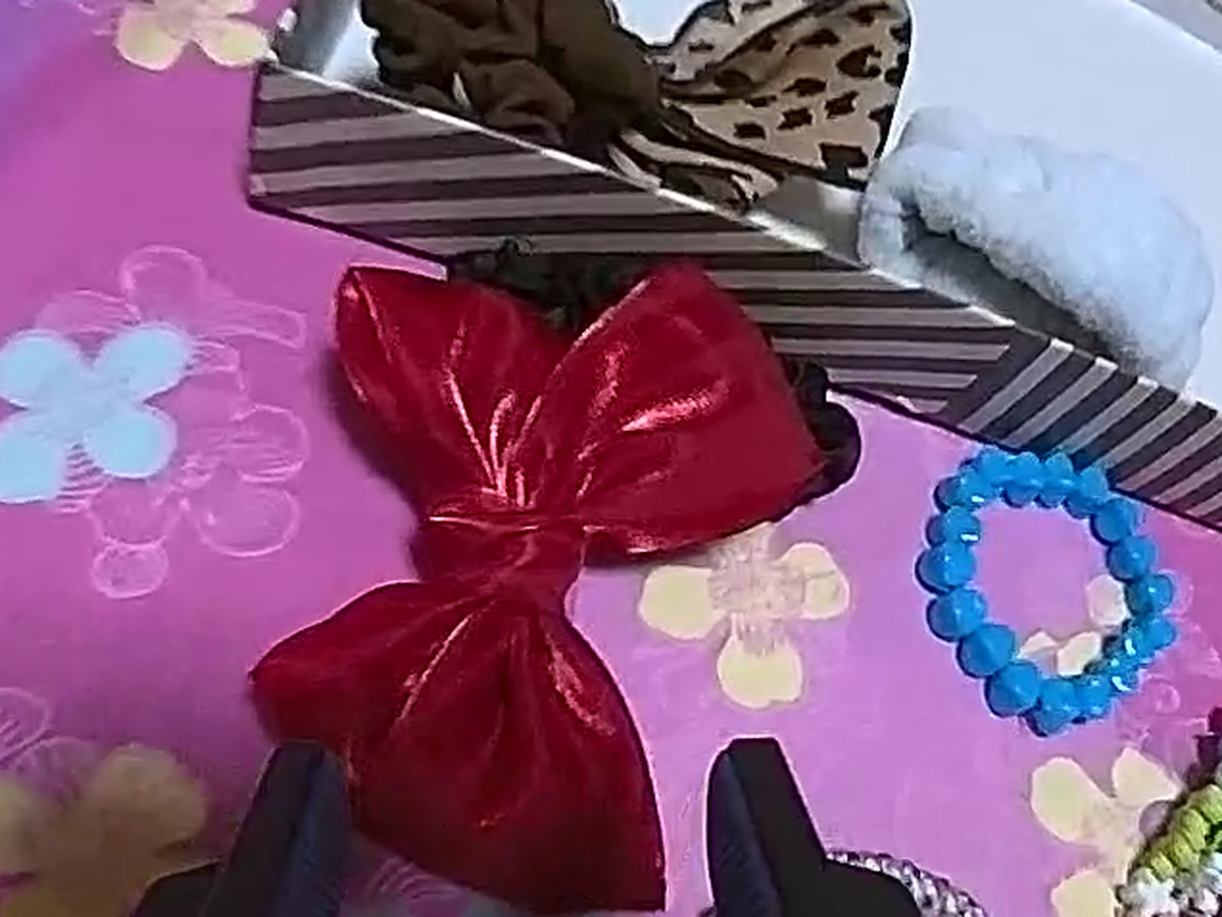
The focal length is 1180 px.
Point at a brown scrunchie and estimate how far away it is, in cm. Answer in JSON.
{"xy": [494, 33], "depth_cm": 21.4}
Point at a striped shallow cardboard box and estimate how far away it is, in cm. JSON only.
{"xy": [419, 181], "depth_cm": 20.6}
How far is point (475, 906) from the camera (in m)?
0.170
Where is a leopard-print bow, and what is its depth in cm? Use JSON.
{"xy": [782, 77], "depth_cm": 24.1}
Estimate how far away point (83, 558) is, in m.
0.180
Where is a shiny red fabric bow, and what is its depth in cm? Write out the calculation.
Location: (485, 737)
Edges: (466, 885), (592, 323)
Size in the image = sqrt((592 - 466)**2 + (885 - 323)**2) = 576 px
Physical size ~ 9.0 cm
Distance from the camera = focal length * physical size / size in the image = 1180 * 9.0 / 576 = 18.4 cm
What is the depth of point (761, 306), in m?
0.216
